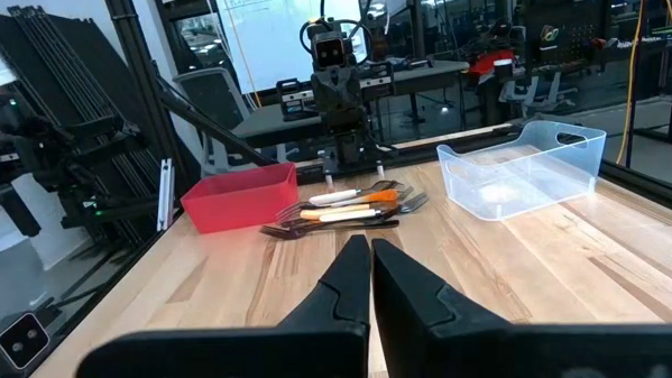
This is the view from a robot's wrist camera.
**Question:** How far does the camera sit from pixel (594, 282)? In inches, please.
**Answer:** 13.2

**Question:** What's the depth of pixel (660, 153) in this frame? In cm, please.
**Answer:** 259.0

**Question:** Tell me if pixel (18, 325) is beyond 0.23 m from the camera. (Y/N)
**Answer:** Y.

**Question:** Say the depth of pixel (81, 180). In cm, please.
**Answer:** 77.8

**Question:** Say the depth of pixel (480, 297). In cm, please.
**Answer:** 34.6

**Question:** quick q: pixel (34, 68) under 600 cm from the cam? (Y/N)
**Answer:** Y.

